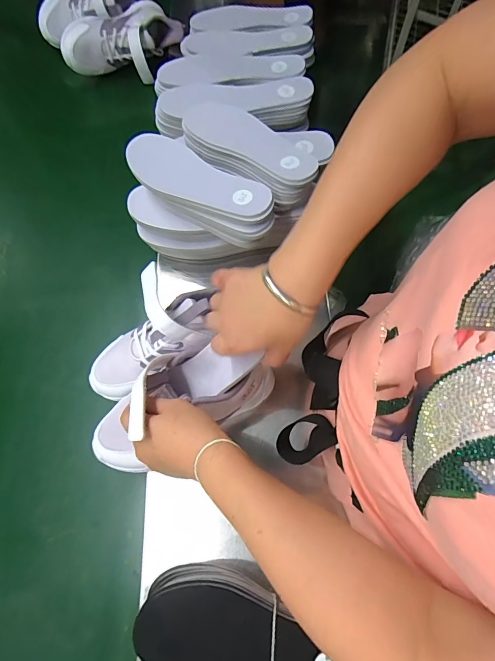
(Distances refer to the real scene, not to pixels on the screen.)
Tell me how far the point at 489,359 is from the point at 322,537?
16.1 cm

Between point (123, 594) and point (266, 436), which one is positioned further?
point (266, 436)

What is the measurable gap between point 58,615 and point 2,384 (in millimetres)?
290

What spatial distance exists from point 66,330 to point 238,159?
1.099ft

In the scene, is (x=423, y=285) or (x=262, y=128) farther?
(x=262, y=128)

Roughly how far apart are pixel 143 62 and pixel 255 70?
0.239m

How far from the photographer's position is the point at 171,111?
56.2cm

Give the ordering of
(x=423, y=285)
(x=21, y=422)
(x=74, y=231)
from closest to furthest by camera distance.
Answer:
(x=423, y=285) < (x=21, y=422) < (x=74, y=231)

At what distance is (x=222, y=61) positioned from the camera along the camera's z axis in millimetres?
629

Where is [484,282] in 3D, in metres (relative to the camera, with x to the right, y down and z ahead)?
(0.115, -0.023, 0.180)

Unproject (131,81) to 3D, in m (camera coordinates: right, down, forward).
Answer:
(-0.237, -0.510, 0.761)

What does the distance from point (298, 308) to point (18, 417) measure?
41.6 centimetres

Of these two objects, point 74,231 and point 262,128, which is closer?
point 262,128

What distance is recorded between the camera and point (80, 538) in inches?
16.49

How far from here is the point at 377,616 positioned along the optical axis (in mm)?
210

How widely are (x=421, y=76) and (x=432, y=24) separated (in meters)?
1.660

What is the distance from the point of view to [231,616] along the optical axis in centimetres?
32.2

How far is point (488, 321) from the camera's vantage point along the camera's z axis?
0.576 ft

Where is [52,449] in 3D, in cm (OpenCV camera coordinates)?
(-24.9, 15.2, 46.1)

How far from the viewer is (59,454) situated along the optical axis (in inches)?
18.06

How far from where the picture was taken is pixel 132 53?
687 millimetres

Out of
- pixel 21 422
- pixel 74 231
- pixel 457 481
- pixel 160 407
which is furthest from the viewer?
pixel 74 231

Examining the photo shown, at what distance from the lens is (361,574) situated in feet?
0.749
